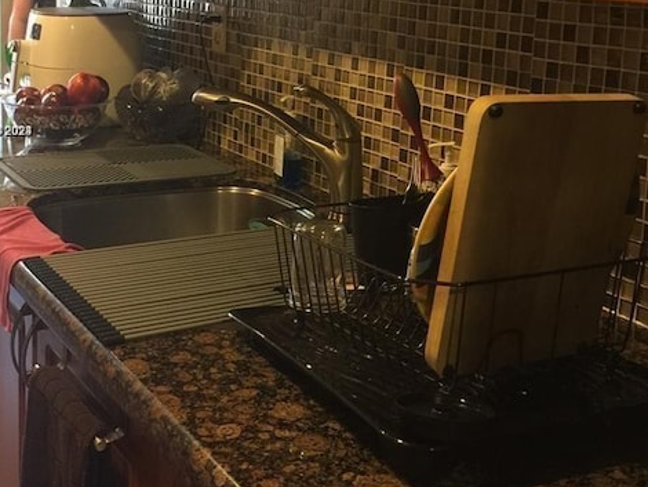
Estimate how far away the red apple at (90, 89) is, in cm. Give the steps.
Opposite edges: (66, 89), (109, 89)
True span ≈ 10.0 cm
Span in the image = 109 - 66 = 43 px
Focal length ≈ 950 px
Distance = focal length · true span / span in the image = 950 · 10.0 / 43 = 220.9 cm
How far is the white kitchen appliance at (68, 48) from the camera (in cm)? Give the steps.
Opposite edges: (14, 54), (142, 53)
True span ≈ 31.5 cm
Span in the image = √((142 - 14)² + (54 - 53)²) = 128 px
Distance = focal length · true span / span in the image = 950 · 31.5 / 128 = 233.8 cm
